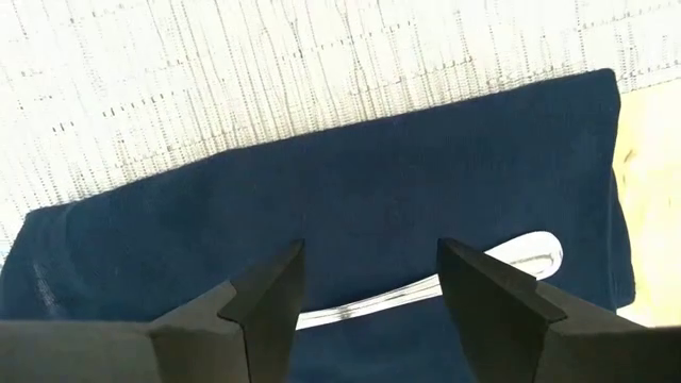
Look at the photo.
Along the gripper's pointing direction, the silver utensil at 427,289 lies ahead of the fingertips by 3 centimetres.
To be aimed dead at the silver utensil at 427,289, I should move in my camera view down.
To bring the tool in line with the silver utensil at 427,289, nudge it right.
